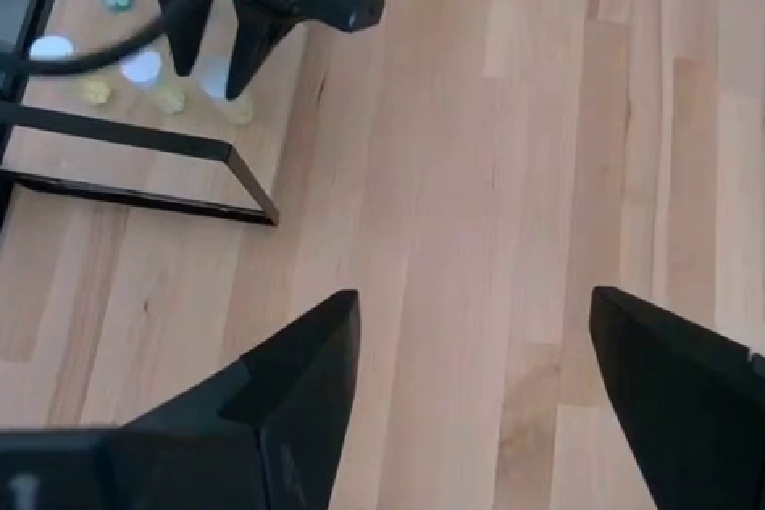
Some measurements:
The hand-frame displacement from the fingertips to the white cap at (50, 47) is 262 mm to the left, 44 mm up and 266 mm forward.
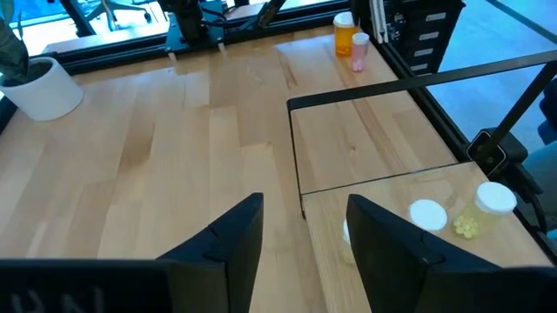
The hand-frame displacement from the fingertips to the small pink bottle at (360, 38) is 120 mm to the right, 85 mm up and 409 mm forward.
